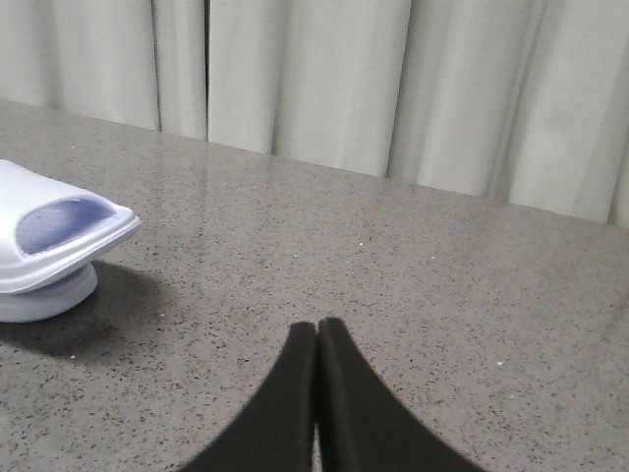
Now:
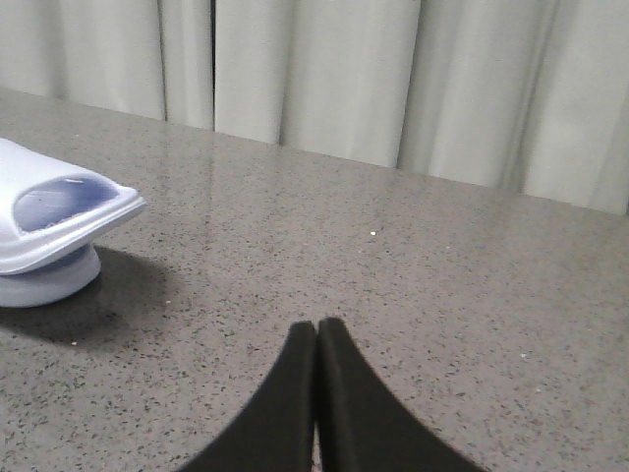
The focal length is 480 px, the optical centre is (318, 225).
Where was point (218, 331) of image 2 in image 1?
[210, 344]
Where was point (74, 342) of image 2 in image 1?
[72, 356]
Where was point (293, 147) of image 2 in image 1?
[285, 157]
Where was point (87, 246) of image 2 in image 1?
[86, 264]
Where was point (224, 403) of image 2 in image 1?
[215, 413]
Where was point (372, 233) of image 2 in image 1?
[361, 244]
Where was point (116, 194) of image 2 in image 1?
[113, 213]
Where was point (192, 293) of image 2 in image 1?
[185, 306]
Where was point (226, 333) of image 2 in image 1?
[218, 345]
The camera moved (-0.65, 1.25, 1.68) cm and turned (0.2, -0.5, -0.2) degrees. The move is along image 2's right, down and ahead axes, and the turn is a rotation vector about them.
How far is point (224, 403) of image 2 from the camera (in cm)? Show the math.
Match in image 1: (215, 413)
Lens distortion: small
Without the rotation = (215, 413) rotated by (-0.2, 0.5, 0.2) degrees = (219, 414)
Shift in y = 414 - 403 = 11 px
Pixels from centre = 414 - 225 = 189 px
Depth = (focal length * move down - pixels from centre * move ahead) / shift = (480 * 1.25 - 189 * 1.68) / 11 = (600 - 317.52) / 11 = 282.48 / 11 = 25.7 cm
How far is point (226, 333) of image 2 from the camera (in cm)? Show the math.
Match in image 1: (218, 345)
Lens distortion: small
Without the rotation = (218, 345) rotated by (-0.2, 0.5, 0.2) degrees = (222, 346)
Shift in y = 346 - 333 = 13 px
Pixels from centre = 346 - 225 = 121 px
Depth = (focal length * move down - pixels from centre * move ahead) / shift = (480 * 1.25 - 121 * 1.68) / 13 = (600 - 203.28) / 13 = 396.72 / 13 = 30.5 cm
